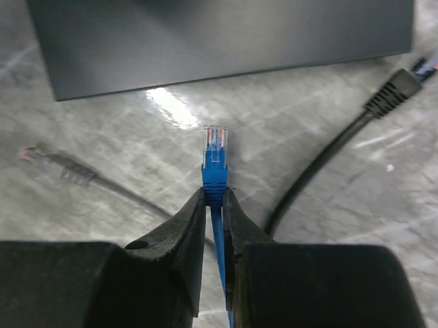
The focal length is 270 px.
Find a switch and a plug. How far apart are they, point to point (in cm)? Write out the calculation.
Switch: pixel (205, 41), depth ≈ 11.3 cm
Plug: pixel (216, 147), depth ≈ 13.2 cm
Difference in the image plane ≈ 4.4 cm
Depth difference = 13.2 - 11.3 = 1.9 cm
Straight-line distance = sqrt(difference in the image plane^2 + depth difference^2) = sqrt(4.4^2 + 1.9^2) = 4.8 cm
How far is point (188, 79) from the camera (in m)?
0.119
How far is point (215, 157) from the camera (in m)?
0.133
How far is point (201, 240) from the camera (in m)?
0.088
